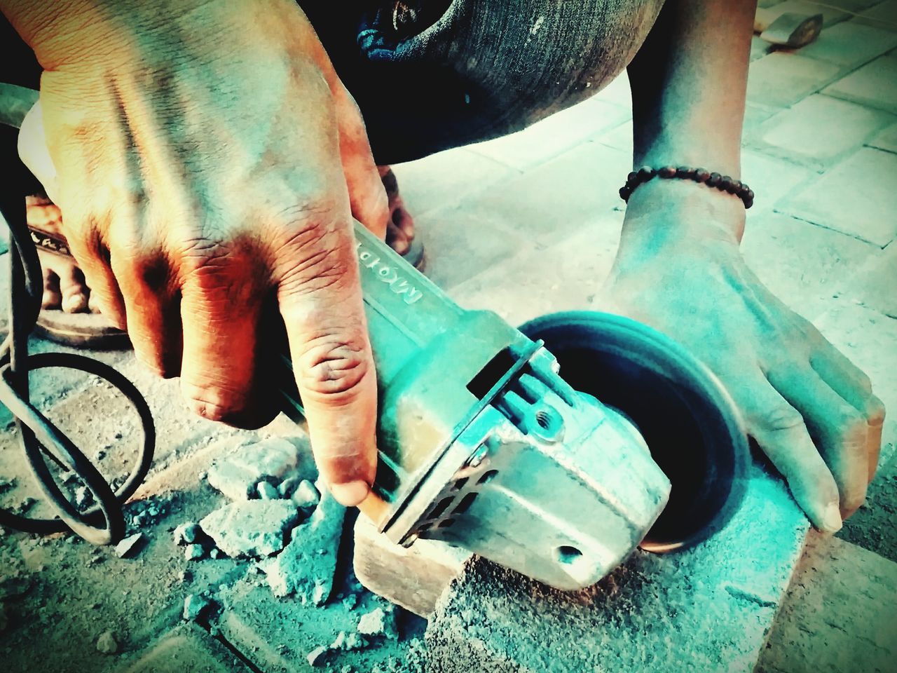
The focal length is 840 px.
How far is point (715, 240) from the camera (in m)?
0.420
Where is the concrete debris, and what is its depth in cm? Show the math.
Pixel: (310, 554)
Opposite edges: (287, 595), (335, 500)
Apparent span = sqrt((335 - 287)^2 + (595 - 500)^2) = 106 px
True span ≈ 5.0 cm
Distance = focal length * true span / apparent span = 840 * 5.0 / 106 = 39.6 cm
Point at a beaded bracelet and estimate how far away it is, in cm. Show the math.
Pixel: (688, 175)
Opposite edges: (627, 176), (750, 188)
Apparent span = sqrt((750 - 627)^2 + (188 - 176)^2) = 124 px
True span ≈ 6.5 cm
Distance = focal length * true span / apparent span = 840 * 6.5 / 124 = 44.0 cm
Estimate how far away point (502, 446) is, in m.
0.284
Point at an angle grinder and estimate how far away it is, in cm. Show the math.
Pixel: (537, 431)
Opposite edges: (286, 359), (738, 502)
Apparent span = sqrt((738 - 286)^2 + (502 - 359)^2) = 474 px
True span ≈ 17.0 cm
Distance = focal length * true span / apparent span = 840 * 17.0 / 474 = 30.1 cm
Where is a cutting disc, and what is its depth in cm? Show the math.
Pixel: (659, 413)
Opposite edges: (581, 311), (732, 512)
Apparent span = sqrt((732 - 581)^2 + (512 - 311)^2) = 251 px
True span ≈ 10.4 cm
Distance = focal length * true span / apparent span = 840 * 10.4 / 251 = 34.8 cm
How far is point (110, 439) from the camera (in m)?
0.456
